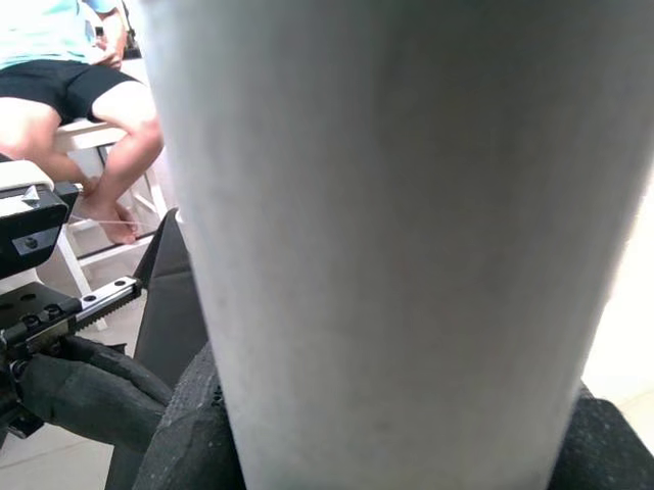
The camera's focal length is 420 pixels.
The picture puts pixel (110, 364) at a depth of nineteen centimetres.
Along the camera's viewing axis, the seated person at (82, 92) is ninety-five centimetres out.
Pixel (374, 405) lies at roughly six centimetres from the camera.
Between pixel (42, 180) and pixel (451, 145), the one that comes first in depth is pixel (451, 145).
